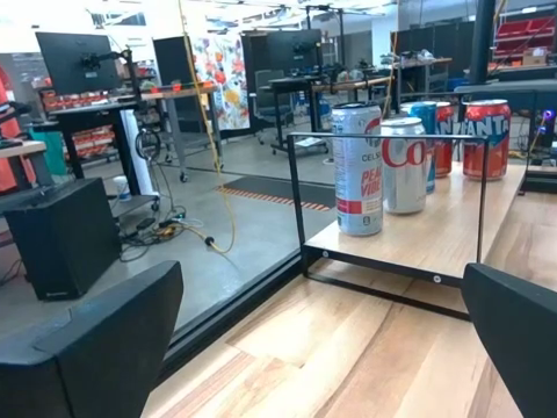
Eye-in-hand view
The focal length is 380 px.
measured depth of point (168, 51): 3.68 m
the shelf at (403, 251) observed depth: 0.41 m
point (92, 278) camera range: 2.14 m
farther one between point (461, 186) and point (556, 99): point (556, 99)
camera depth of point (260, 293): 0.43 m
farther from viewpoint point (218, 231) vs point (357, 40): point (357, 40)
straight-line distance point (218, 231) to the shelf at (403, 251): 2.37 m
